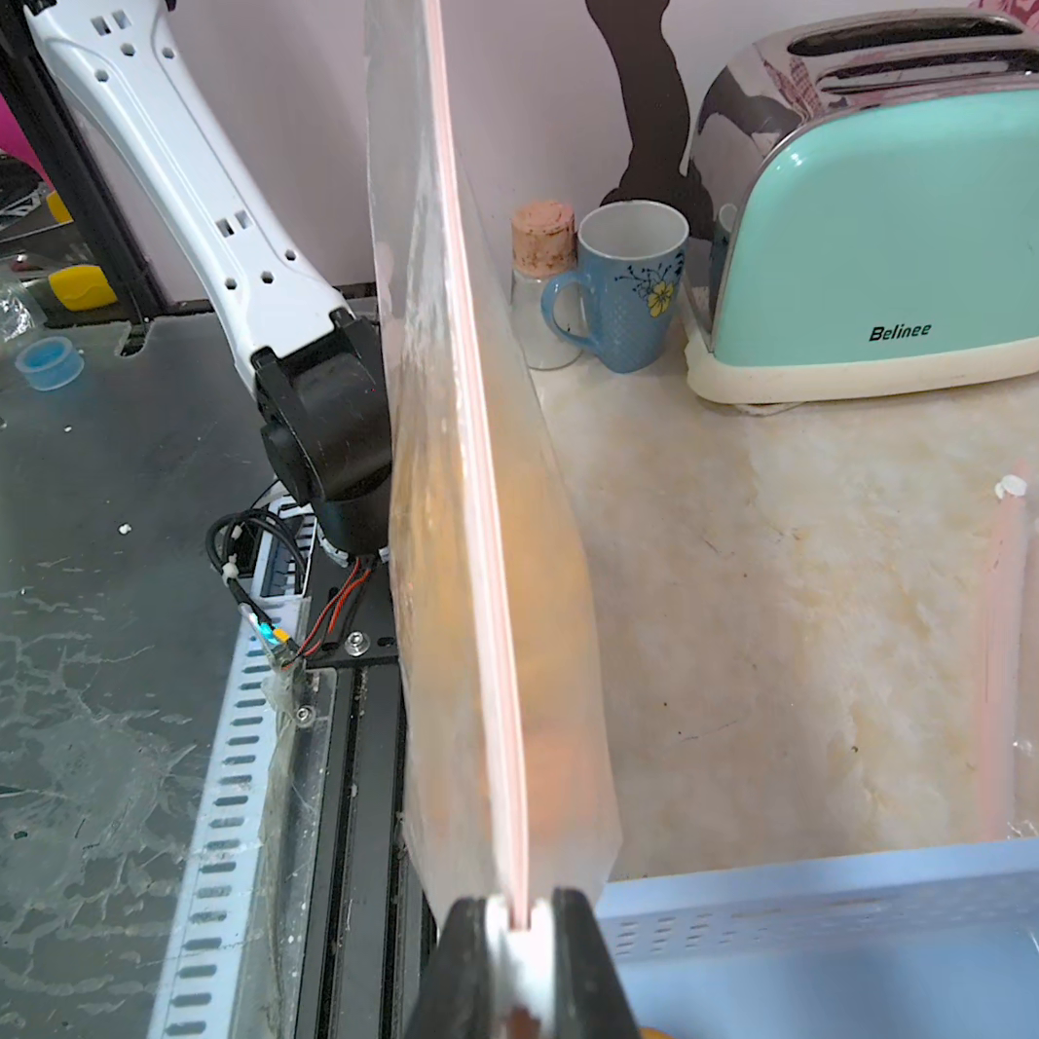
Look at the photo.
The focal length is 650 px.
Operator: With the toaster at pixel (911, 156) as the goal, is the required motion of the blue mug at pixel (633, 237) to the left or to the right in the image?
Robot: Right
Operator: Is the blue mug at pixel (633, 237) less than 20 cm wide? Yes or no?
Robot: Yes
